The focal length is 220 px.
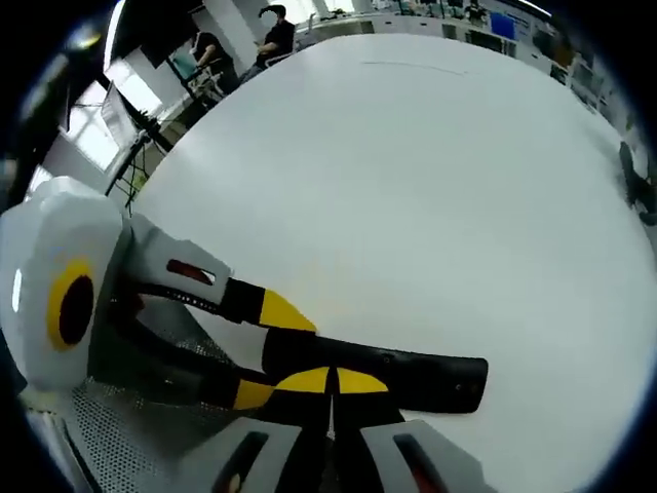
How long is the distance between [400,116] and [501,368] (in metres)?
0.28

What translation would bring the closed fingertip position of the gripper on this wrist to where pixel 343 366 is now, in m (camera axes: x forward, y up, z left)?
(0.003, -0.012, 0.003)

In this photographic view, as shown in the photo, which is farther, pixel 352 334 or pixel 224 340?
pixel 224 340

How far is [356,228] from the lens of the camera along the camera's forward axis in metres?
0.17

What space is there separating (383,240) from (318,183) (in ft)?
0.30

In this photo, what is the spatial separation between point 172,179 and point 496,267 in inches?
21.13

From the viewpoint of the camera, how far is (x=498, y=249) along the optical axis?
0.428ft

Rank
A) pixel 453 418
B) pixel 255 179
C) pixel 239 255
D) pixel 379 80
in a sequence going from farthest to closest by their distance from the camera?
pixel 379 80
pixel 255 179
pixel 239 255
pixel 453 418

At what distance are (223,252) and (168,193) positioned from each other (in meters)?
0.27

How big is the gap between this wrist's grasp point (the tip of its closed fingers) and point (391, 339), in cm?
3.0

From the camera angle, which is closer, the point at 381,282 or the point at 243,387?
the point at 243,387

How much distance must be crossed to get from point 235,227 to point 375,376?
0.19m

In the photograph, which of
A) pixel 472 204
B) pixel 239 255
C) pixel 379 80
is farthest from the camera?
pixel 379 80

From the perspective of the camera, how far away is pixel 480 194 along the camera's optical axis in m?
0.15

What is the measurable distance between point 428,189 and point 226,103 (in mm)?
647

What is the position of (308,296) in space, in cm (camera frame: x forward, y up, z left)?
(16.2, -2.5, 1.6)

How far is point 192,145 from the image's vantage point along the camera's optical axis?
38.8 cm

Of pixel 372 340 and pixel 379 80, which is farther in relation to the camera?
pixel 379 80

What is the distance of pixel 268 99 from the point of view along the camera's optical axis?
0.35 meters

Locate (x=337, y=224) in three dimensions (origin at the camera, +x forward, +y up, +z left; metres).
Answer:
(0.178, 0.033, -0.006)

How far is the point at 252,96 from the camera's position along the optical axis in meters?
0.41

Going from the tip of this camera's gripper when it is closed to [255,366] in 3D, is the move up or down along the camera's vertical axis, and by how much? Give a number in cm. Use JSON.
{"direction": "down", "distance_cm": 2.6}

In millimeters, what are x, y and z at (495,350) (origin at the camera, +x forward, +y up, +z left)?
(107, -59, -113)

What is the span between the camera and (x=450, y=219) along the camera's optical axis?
151 millimetres

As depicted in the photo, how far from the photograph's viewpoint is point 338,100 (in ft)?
0.88

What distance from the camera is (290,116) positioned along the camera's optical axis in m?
0.28

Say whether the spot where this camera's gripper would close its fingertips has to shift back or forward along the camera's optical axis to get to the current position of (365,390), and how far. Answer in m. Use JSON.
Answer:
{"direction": "back", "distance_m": 0.045}
